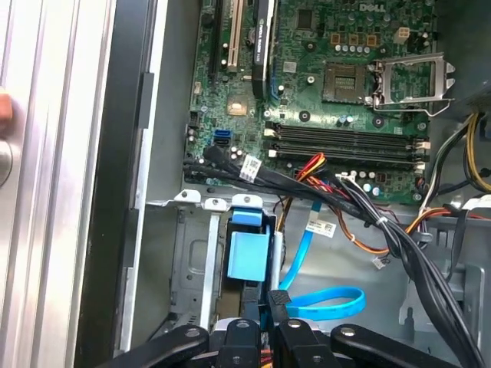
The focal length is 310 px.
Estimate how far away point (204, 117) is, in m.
0.320
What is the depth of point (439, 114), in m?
0.307
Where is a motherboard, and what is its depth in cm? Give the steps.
Position in the image: (288, 83)
Opposite edges: (193, 84), (406, 101)
Apparent size = √((406 − 193)² + (101 − 84)²) = 214 px
True size ≈ 21.4 cm
Distance from the camera = focal length × true size ÷ apparent size = 310 × 21.4 ÷ 214 = 31.0 cm
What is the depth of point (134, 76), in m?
0.163
